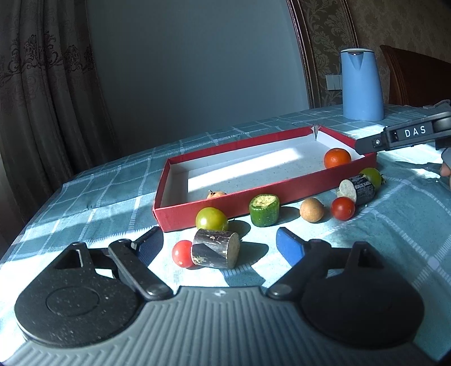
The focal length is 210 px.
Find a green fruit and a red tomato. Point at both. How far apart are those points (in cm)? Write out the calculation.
Green fruit: at (210, 219), depth ≈ 20.3 cm
Red tomato: at (182, 249), depth ≈ 18.0 cm
Offset in the image plane ≈ 3.5 cm
Depth offset = 20.3 − 18.0 = 2.3 cm
Straight-line distance = √(offset in the image plane² + depth offset²) = √(3.5² + 2.3²) = 4.2 cm
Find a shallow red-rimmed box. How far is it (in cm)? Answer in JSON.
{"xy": [282, 164], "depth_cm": 34.6}
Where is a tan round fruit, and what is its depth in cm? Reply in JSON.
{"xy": [312, 210], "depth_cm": 19.7}
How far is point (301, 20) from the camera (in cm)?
83.4
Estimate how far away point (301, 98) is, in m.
1.114
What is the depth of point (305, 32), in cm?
86.2
